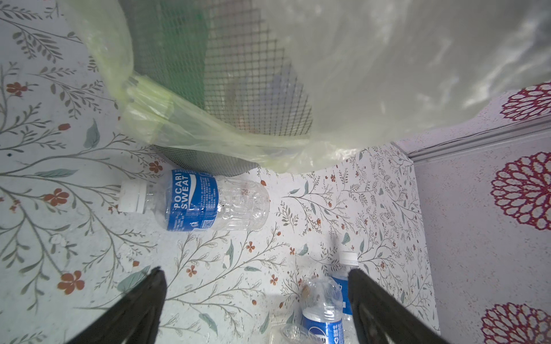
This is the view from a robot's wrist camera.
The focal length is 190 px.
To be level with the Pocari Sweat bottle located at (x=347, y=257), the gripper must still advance 6.8 inches.
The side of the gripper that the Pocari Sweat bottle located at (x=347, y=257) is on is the right.
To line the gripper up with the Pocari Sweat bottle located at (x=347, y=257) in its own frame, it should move 5.9 inches right and 7.5 inches down.
